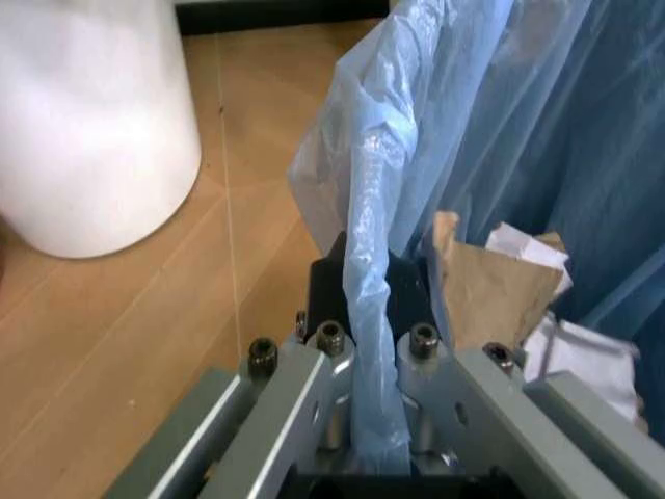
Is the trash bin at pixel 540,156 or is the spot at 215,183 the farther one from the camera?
The spot at 215,183.
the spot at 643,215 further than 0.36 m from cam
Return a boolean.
False
